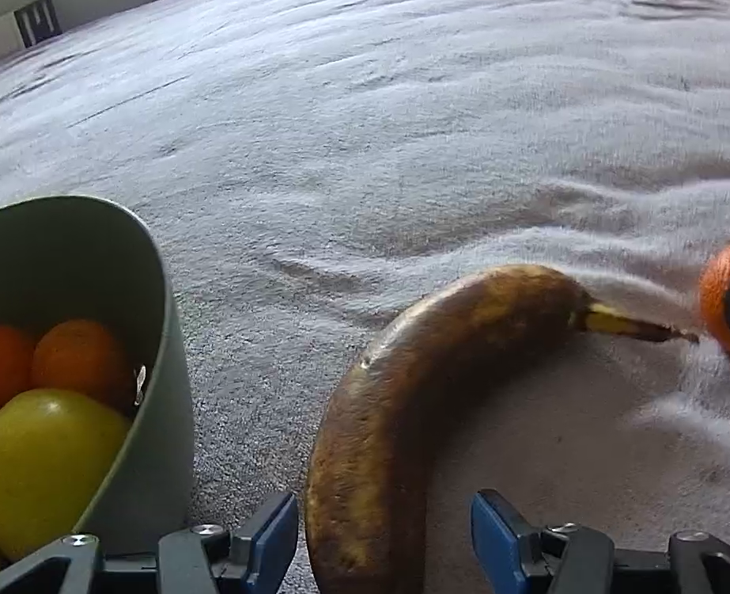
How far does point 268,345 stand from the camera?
0.237m

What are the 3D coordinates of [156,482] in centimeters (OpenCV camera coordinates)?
(-5.1, 4.4, 13.3)

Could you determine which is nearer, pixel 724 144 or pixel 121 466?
pixel 121 466

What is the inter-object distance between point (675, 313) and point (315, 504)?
0.508ft

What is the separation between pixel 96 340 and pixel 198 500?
0.070 m

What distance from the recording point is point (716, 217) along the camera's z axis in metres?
0.249

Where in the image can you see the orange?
(724, 277)

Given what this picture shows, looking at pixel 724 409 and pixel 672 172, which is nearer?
pixel 724 409

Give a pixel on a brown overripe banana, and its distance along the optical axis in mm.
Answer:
[420,420], 171 mm

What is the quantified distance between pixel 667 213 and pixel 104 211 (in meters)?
0.245

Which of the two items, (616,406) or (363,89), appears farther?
(363,89)

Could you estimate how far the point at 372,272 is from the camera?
0.861 ft

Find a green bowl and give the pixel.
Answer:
(159, 341)

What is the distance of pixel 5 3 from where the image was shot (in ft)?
5.557

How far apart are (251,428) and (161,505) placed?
69mm

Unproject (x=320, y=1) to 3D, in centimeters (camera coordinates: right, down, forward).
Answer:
(-6.7, -43.8, 79.3)

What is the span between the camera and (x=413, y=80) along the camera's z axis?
44.5 cm

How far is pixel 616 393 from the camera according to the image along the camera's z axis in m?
0.188

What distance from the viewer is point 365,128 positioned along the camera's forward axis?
38.0 cm

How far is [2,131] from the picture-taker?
65.5 cm
